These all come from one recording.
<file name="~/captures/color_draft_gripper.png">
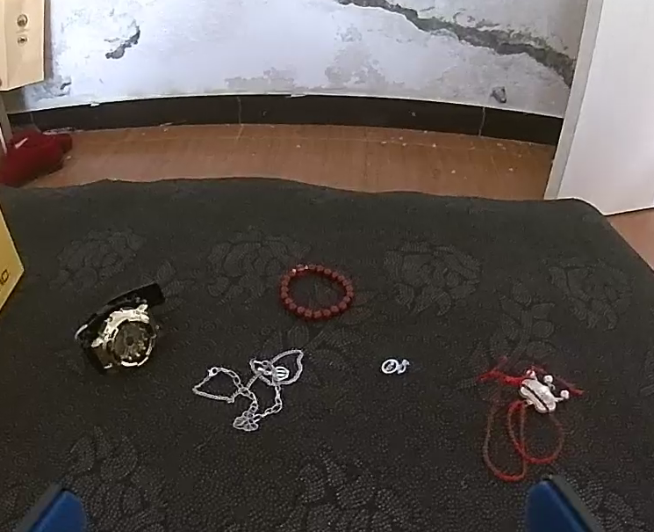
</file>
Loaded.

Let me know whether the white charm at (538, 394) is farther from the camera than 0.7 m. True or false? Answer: false
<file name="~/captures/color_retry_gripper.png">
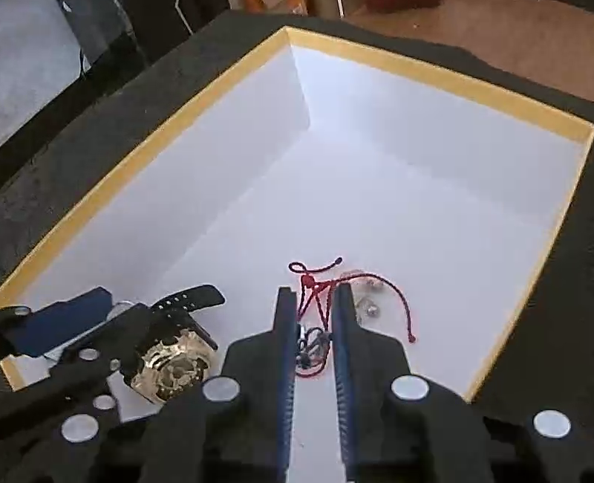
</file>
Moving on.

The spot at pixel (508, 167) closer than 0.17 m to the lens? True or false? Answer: false
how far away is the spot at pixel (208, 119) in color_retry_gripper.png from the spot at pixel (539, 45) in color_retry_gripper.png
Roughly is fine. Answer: They're about 1.19 m apart.
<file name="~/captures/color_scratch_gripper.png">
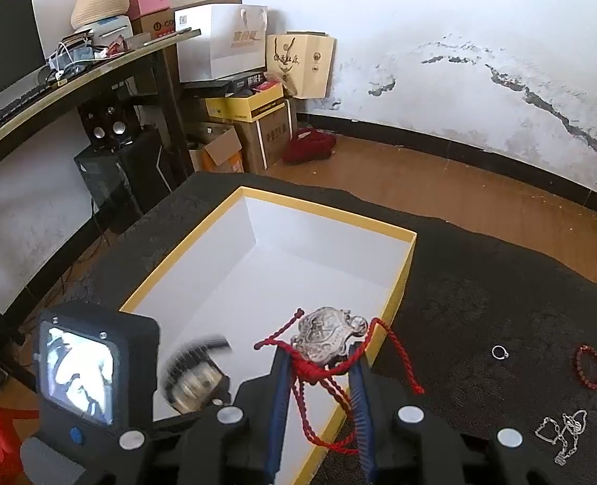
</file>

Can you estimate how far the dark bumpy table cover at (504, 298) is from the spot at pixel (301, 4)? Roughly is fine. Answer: Roughly 1.61 m.
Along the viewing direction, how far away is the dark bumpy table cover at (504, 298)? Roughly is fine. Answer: 0.38 m or so.
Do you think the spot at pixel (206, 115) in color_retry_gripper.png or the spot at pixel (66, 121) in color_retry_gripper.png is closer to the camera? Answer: The spot at pixel (206, 115) in color_retry_gripper.png is nearer.
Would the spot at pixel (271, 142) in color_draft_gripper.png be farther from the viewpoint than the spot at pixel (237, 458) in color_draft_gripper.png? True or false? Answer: true
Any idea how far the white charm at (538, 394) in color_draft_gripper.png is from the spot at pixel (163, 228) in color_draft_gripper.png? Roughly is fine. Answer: The distance is about 0.40 m.
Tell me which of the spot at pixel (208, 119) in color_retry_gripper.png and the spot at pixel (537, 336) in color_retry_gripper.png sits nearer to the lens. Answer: I'd say the spot at pixel (537, 336) in color_retry_gripper.png.
